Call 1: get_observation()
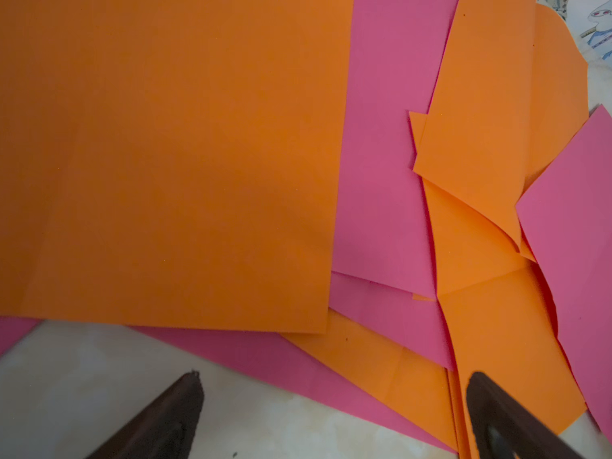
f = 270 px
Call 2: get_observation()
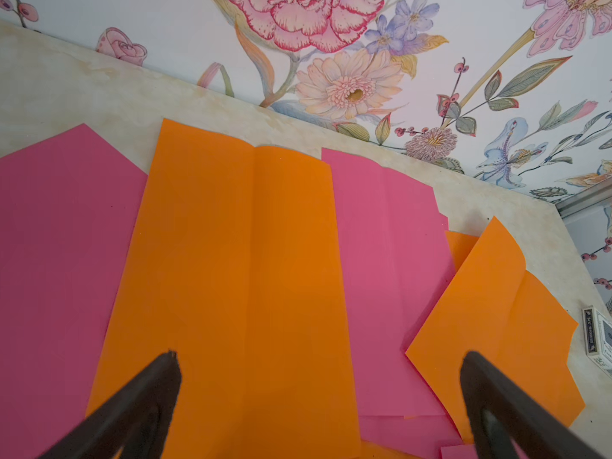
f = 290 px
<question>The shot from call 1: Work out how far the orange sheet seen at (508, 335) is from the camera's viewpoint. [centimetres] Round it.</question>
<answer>18 centimeters</answer>
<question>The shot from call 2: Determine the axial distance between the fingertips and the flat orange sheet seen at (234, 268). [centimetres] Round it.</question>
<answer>16 centimeters</answer>
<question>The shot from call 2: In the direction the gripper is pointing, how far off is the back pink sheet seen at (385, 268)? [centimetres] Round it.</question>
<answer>23 centimeters</answer>
